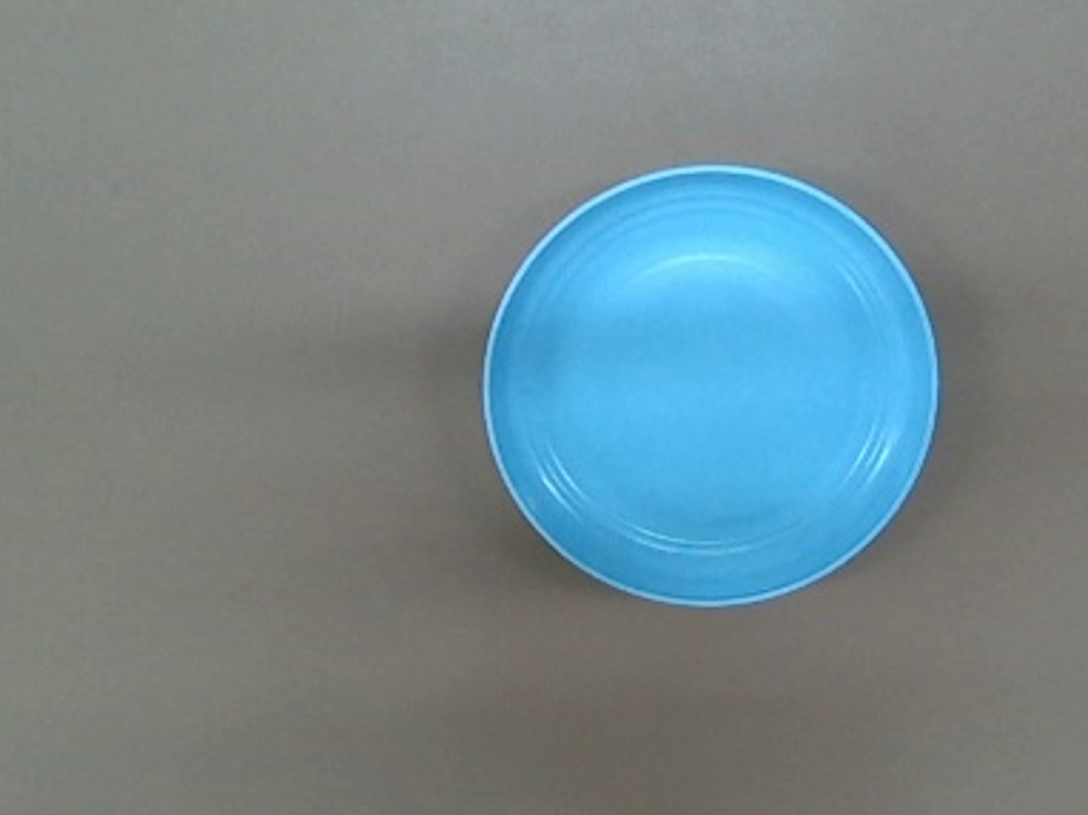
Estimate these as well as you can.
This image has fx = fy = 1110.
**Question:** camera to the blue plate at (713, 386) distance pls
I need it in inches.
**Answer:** 19.7 inches

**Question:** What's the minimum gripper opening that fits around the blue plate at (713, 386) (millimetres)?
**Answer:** 197 millimetres

